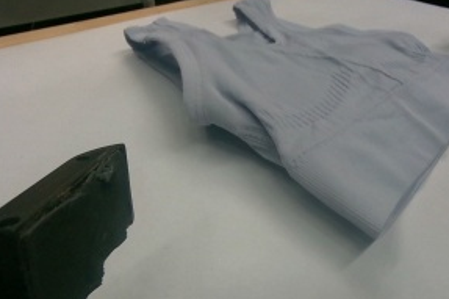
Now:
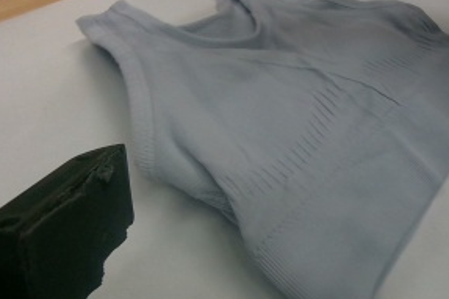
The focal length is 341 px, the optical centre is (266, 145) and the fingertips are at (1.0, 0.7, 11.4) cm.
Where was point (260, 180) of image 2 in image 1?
[291, 120]
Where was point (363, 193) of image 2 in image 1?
[379, 139]
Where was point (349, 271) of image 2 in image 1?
[373, 187]
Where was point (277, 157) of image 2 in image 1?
[304, 109]
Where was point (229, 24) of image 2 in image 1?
[251, 40]
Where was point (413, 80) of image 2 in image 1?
[413, 75]
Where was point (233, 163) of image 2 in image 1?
[269, 107]
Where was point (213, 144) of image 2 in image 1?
[251, 93]
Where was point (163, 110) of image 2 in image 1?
[209, 70]
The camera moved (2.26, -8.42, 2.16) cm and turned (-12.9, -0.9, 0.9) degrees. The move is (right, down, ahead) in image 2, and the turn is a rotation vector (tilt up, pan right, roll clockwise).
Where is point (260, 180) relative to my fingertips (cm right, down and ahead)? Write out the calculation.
In image 1: (291, 120)
Lens distortion: small
Corrected for the turn = (291, 120) rotated by (12.9, 0.9, -0.9) degrees = (297, 40)
Shift in y = 40 - 180 = -140 px
Pixels from centre = 40 - 145 = -105 px
Depth = (focal length * move down - pixels from centre * move ahead) / shift = (341 * (-8.42) - (-105) * 2.16) / (-140) = (-2871.22 - (-226.8)) / (-140) = -2644.42 / (-140) = 18.9 cm
Right of the camera = (x - centre x) * depth / focal length = (260 - 266) * 18.9 / 341 = -0.3 cm
Down from the camera = (y - centre y) * depth / focal length = (180 - 145) * 18.9 / 341 = 1.9 cm
From the fingertips = (right, down, depth) - fingertips = (-0.3, 1.9, 18.9) - (1.0, 0.7, 11.4) = (-1.3, 1.2, 7.5) cm
If I closed now, would that point be between the fingertips? no
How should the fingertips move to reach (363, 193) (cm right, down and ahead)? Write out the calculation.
In image 1: (379, 139)
Lens distortion: small
Corrected for the turn = (379, 139) rotated by (12.9, 0.9, -0.9) degrees = (388, 58)
Shift in y = 58 - 193 = -135 px
Pixels from centre = 58 - 145 = -87 px
Depth = (focal length * move down - pixels from centre * move ahead) / shift = (341 * (-8.42) - (-87) * 2.16) / (-135) = (-2871.22 - (-187.92)) / (-135) = -2683.3 / (-135) = 19.9 cm
Right of the camera = (x - centre x) * depth / focal length = (363 - 266) * 19.9 / 341 = 5.7 cm
Down from the camera = (y - centre y) * depth / focal length = (193 - 145) * 19.9 / 341 = 2.8 cm
From the fingertips = (right, down, depth) - fingertips = (5.7, 2.8, 19.9) - (1.0, 0.7, 11.4) = (4.7, 2.1, 8.5) cm
If I closed now, would that point be between the fingertips? no
